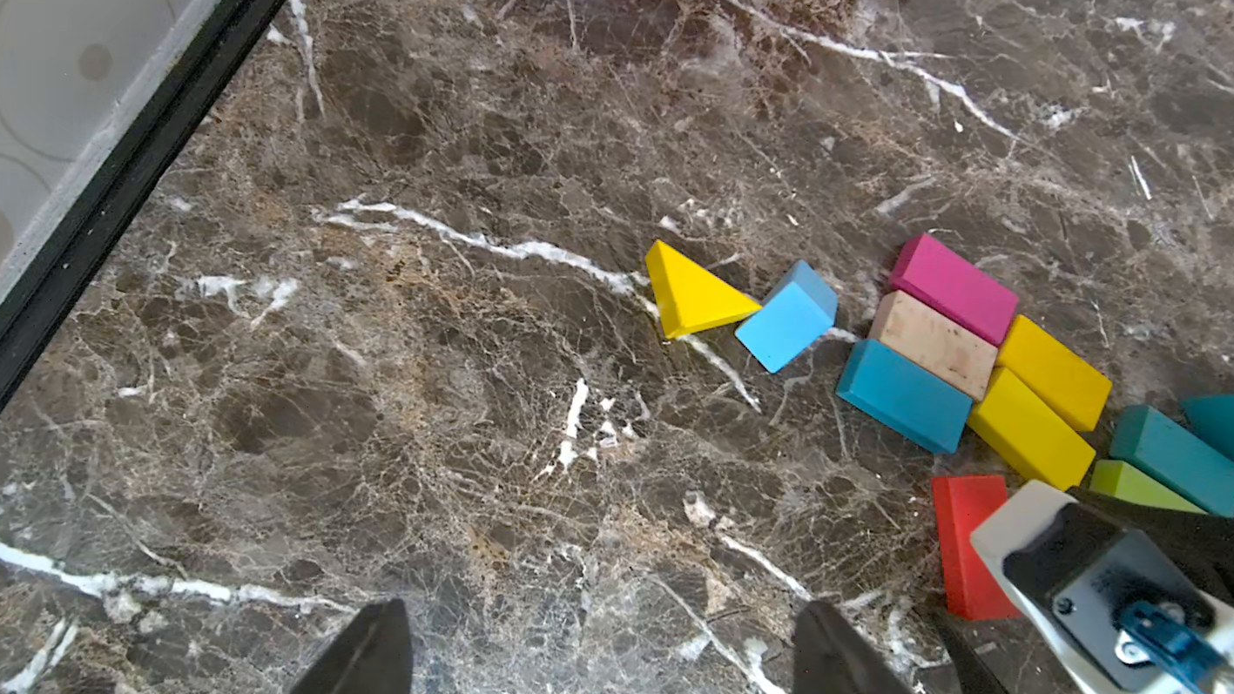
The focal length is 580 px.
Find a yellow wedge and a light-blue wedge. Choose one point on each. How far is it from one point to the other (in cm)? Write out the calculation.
Yellow wedge: at (694, 299), depth ≈ 26.9 cm
Light-blue wedge: at (791, 319), depth ≈ 28.5 cm
Difference across the image ≈ 5.1 cm
Depth difference = 28.5 - 26.9 = 1.6 cm
Distance = √(difference across the image² + depth difference²) = √(5.1² + 1.6²) = 5.3 cm
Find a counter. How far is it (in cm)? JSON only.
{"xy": [401, 368], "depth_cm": 27.5}
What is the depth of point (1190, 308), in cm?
33.8
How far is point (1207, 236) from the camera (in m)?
0.349
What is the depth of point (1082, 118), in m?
0.354
